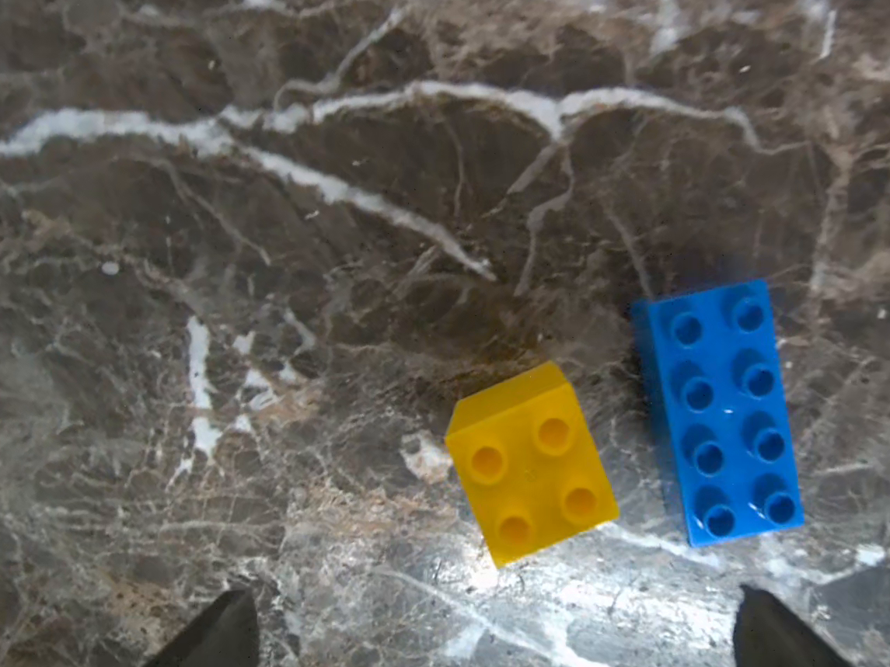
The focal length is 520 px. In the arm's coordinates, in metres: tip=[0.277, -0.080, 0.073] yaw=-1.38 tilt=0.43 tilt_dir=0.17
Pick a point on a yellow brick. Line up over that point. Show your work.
Yellow brick: at (531, 474)
Where the gripper would land: (493, 555)
Error right in the image: about 0.009 m
Error up in the image: about 0.019 m
Image right, in the arm's axes = (cos(yaw), sin(yaw)) = (cos(-1.38), sin(-1.38)) = (0.190, -0.982)
Image up, in the arm's axes = (-sin(yaw), cos(yaw)) = (0.982, 0.190)
Move = error right * image right + error up * image up = 0.009 * (0.190, -0.982) + 0.019 * (0.982, 0.190) = (0.020, -0.005) m
Goal = tip + move = (0.277, -0.080) + (0.020, -0.005) = (0.297, -0.085) m
Length of the move = sqrt(0.020^2 + (-0.005)^2) = 0.021 m
Already lined up (within 0.02 m)? 0.021 >= 0.02, so no
